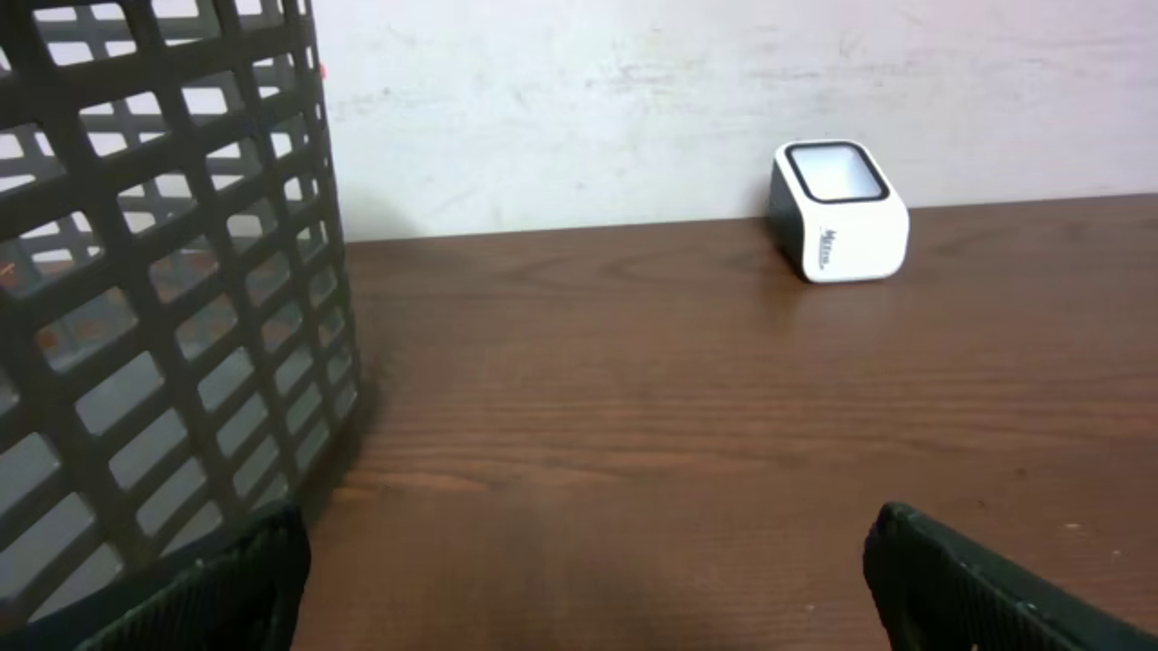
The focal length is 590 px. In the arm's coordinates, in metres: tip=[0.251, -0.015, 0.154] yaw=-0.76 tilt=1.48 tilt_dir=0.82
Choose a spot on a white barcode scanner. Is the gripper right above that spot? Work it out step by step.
White barcode scanner: at (838, 214)
Where the gripper would land: below the image
Offset right in the image ~ 0.192 m
Offset up in the image ~ 0.369 m
Image right, in the arm's axes = (cos(yaw), sin(yaw)) = (cos(-0.76), sin(-0.76)) = (0.725, -0.689)
Image up, in the arm's axes = (-sin(yaw), cos(yaw)) = (0.689, 0.725)
Move = offset right * image right + offset up * image up = 0.192 * (0.725, -0.689) + 0.369 * (0.689, 0.725) = (0.393, 0.135) m
Target = tip + move = (0.251, -0.015) + (0.393, 0.135) = (0.644, 0.120) m
Distance to move = sqrt(0.393**2 + 0.135**2) = 0.416 m
Lined up (within 0.02 m)? 0.416 >= 0.02, so no
